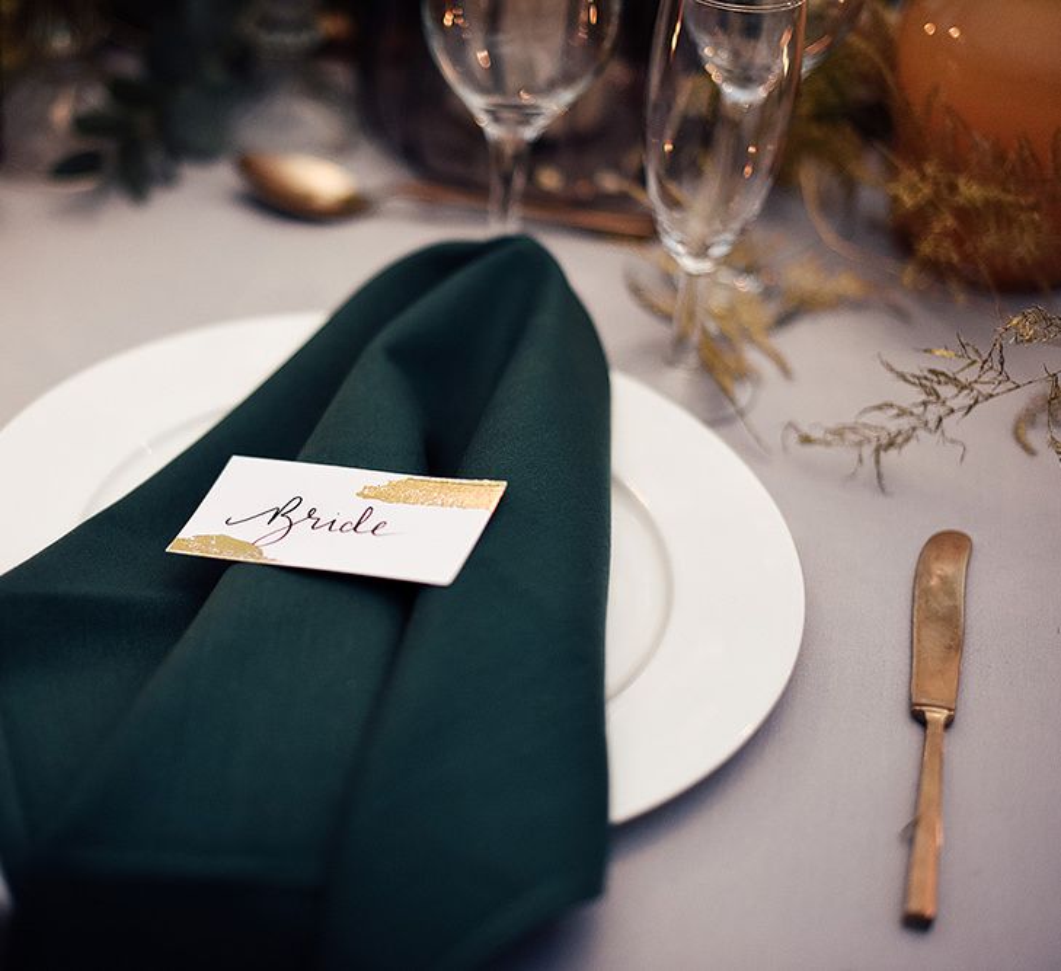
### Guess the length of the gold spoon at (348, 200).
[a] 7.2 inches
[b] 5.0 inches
a

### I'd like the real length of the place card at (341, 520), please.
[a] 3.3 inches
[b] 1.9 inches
a

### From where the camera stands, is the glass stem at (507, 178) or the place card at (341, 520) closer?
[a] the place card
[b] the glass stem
a

